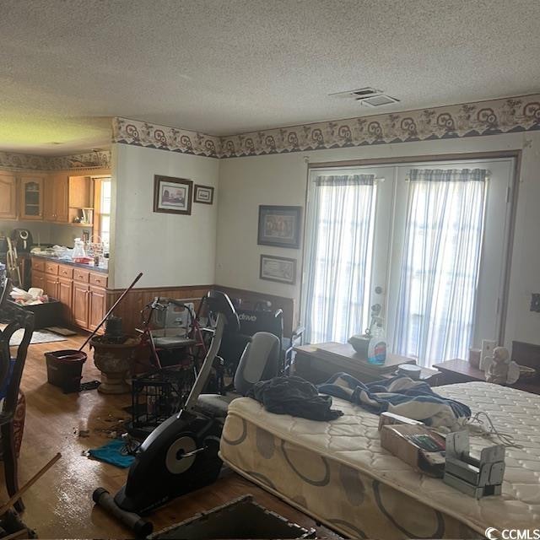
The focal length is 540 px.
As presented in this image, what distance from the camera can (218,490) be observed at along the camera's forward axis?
311 cm

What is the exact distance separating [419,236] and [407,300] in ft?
1.78

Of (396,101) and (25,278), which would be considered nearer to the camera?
(396,101)

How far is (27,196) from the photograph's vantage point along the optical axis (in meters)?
8.75

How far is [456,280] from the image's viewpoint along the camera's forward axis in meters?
4.15

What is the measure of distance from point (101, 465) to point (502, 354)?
2631 millimetres

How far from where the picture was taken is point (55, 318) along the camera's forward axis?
7148 mm

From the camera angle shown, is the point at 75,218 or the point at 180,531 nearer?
the point at 180,531

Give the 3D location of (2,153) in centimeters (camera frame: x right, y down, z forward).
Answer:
(-427, -185, 855)

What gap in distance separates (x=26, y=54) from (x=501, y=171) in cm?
333

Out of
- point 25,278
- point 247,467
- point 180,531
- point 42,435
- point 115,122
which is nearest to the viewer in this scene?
point 180,531

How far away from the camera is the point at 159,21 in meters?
2.73

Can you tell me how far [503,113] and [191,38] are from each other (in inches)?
91.9

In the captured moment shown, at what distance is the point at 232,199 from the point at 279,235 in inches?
35.4

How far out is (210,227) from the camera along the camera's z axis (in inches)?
249

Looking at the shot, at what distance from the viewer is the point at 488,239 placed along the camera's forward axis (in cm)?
398

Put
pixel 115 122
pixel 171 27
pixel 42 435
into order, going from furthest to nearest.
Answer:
pixel 115 122 → pixel 42 435 → pixel 171 27

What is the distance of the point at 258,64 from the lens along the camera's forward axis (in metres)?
3.35

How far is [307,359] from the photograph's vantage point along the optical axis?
4094 mm

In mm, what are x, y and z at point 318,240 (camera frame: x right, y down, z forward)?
(475, -293, 5238)

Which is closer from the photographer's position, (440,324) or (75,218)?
(440,324)

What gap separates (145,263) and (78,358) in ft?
4.42

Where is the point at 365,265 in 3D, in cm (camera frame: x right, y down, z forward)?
(86, -4, 479)
